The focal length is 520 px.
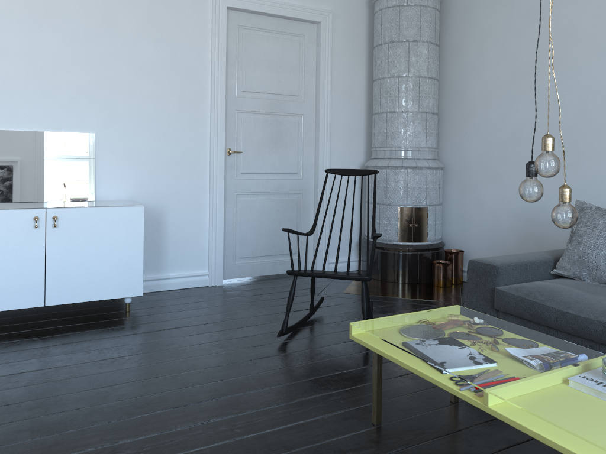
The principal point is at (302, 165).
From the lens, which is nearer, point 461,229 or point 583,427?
point 461,229

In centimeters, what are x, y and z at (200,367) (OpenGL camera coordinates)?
(-52, -103, -263)

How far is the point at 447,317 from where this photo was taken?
999cm

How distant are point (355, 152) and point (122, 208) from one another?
237 centimetres

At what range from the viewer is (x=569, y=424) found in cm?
888

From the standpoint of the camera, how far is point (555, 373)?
367 inches

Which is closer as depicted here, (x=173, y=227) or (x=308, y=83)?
(x=173, y=227)

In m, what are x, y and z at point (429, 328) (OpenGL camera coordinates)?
(2.38, -3.08, -9.80)

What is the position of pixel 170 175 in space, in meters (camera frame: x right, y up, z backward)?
(-1.07, -0.08, -4.20)

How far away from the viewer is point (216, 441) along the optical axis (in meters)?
1.94

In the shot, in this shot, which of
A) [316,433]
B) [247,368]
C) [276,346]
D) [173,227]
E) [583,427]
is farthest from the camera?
[583,427]

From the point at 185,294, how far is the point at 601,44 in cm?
354

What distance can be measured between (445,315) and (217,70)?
298 inches

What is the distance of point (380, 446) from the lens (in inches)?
75.8

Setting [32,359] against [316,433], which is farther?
[32,359]

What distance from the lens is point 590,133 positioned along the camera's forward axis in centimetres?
367

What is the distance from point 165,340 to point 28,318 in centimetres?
106

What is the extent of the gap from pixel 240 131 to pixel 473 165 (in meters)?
2.07

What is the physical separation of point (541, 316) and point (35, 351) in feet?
8.79

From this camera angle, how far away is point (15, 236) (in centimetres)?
318

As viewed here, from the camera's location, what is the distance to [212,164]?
4333mm

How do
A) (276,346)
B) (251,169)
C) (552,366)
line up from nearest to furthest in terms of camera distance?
(276,346), (251,169), (552,366)

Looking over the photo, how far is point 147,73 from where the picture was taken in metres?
4.10
